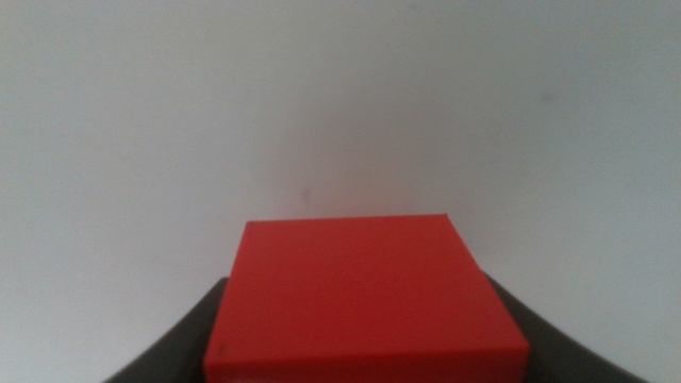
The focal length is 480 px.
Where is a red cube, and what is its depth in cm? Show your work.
Location: (360, 303)
Edges: (222, 298), (498, 298)
Size in the image = 498 - 222 = 276 px
Real size ≈ 5.5 cm
Depth = focal length · real size / size in the image = 480 · 5.5 / 276 = 9.6 cm
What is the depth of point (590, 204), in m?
0.149
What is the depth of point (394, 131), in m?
0.142
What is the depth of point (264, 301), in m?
0.092
